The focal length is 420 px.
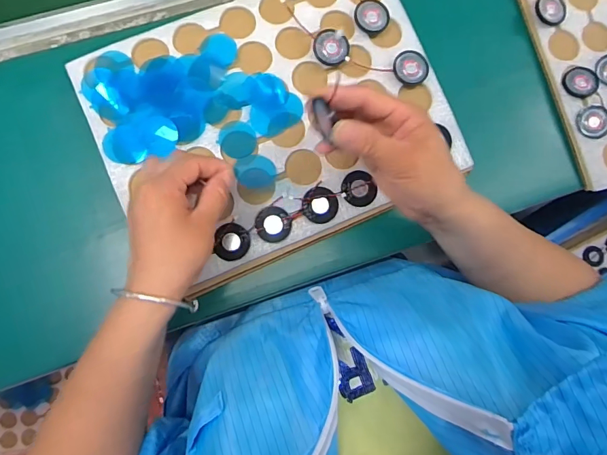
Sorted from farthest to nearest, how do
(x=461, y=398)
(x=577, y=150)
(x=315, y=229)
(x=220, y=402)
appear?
(x=577, y=150)
(x=315, y=229)
(x=220, y=402)
(x=461, y=398)

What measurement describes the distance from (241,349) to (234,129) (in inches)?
8.00

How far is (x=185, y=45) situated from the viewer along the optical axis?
406mm

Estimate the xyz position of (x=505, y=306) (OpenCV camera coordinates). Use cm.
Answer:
(14.7, 5.7, 29.9)

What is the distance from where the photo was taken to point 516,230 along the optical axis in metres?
0.338

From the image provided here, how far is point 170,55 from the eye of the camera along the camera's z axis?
406 millimetres

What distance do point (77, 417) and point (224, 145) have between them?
0.807 ft

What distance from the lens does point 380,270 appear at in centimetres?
47.9

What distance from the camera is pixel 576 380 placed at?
8.34 inches

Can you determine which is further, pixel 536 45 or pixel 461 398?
pixel 536 45

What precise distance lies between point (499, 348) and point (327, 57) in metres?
0.299

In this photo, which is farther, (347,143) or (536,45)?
(536,45)

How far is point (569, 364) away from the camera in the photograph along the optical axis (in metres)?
0.236

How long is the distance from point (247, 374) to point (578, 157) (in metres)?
0.405

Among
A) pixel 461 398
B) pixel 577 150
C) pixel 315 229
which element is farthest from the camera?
pixel 577 150

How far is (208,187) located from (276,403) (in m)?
0.163

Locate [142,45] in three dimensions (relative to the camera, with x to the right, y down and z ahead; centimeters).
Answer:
(-15.3, -17.4, 40.7)

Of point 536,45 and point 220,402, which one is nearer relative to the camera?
point 220,402

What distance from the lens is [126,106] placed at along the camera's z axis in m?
0.397

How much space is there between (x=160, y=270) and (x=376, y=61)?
286 mm

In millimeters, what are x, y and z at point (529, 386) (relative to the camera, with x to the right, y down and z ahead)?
(138, 97, 251)

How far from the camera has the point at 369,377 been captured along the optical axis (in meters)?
0.270

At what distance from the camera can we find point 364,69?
1.356 feet
